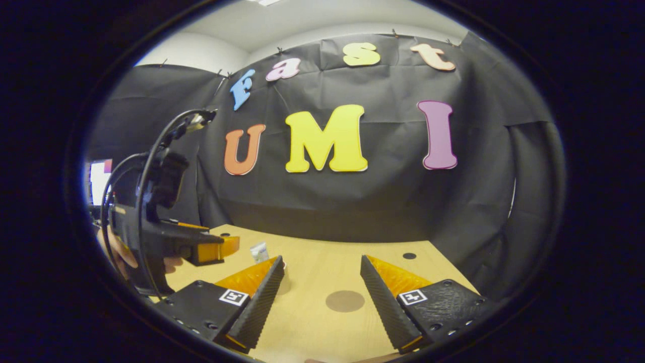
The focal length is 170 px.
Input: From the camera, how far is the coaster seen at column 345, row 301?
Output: From the lens, the coaster seen at column 345, row 301 is about 30.4 centimetres away.
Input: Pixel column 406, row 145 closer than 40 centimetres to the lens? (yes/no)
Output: No.
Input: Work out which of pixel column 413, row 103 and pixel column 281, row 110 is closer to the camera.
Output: Comparing how far pixel column 413, row 103 and pixel column 281, row 110 are from the camera, the nearer is pixel column 413, row 103.
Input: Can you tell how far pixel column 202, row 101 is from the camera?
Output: In camera coordinates, pixel column 202, row 101 has a depth of 86.1 centimetres.
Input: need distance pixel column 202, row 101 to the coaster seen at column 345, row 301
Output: Measured point to point, pixel column 202, row 101 and the coaster seen at column 345, row 301 are 161.9 centimetres apart.
